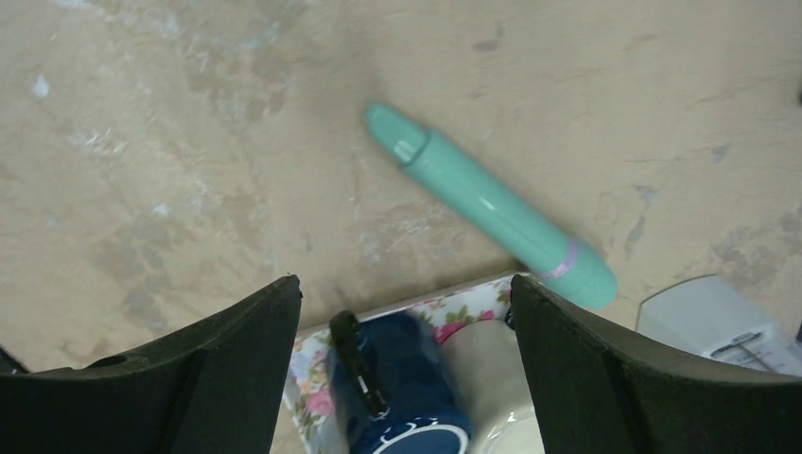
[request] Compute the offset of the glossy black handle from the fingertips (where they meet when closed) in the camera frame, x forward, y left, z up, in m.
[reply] (0.115, 0.040, -0.032)
